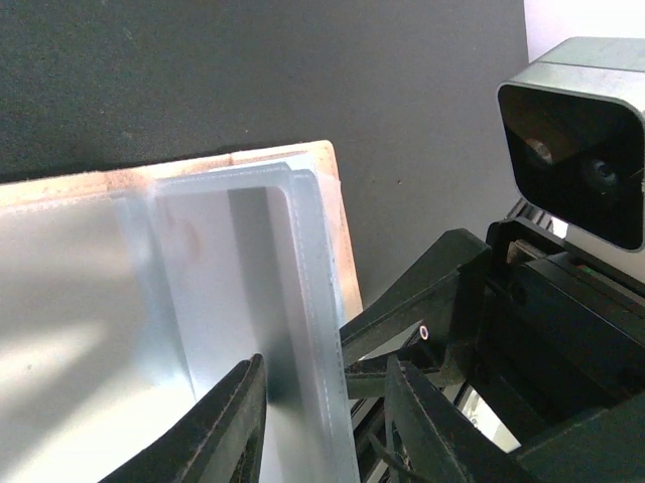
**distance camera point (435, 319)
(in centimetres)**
Depth: 14.4 cm.

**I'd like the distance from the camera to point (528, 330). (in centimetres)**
Depth: 13.3 cm.

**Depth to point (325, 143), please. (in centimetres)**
That's 17.4 cm.

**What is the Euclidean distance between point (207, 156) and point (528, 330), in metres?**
Straight line: 0.123 m.

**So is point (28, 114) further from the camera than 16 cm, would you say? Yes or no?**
no

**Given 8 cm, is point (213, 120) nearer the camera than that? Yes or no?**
no

